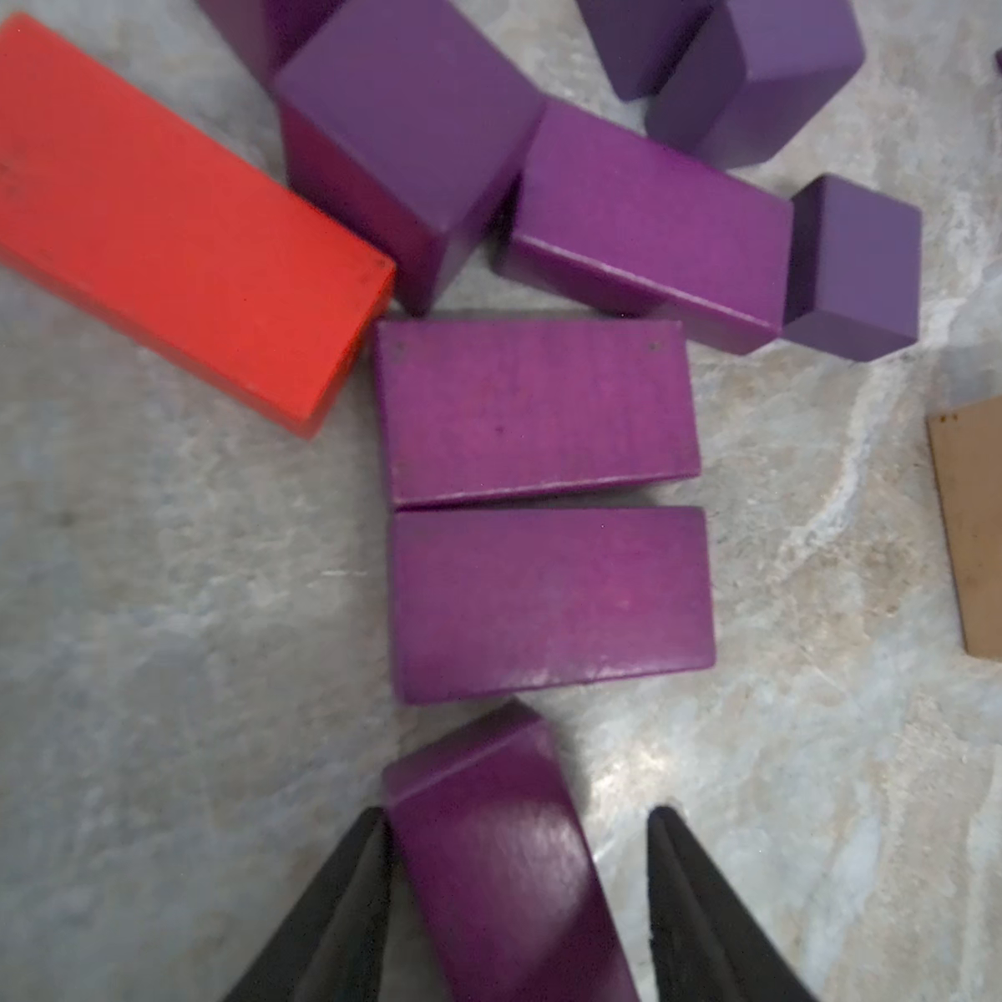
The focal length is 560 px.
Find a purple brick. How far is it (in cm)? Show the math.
Location: (520, 408)
Opposite edges: (380, 417), (690, 386)
Size in pixels = √((690 - 380)² + (417 - 386)²) = 312 px
Physical size ≈ 5.8 cm
Depth = focal length × physical size / size in pixels = 560 × 5.8 / 312 = 10.4 cm
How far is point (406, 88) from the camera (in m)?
0.08
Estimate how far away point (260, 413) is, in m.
0.10
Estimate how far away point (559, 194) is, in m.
0.10
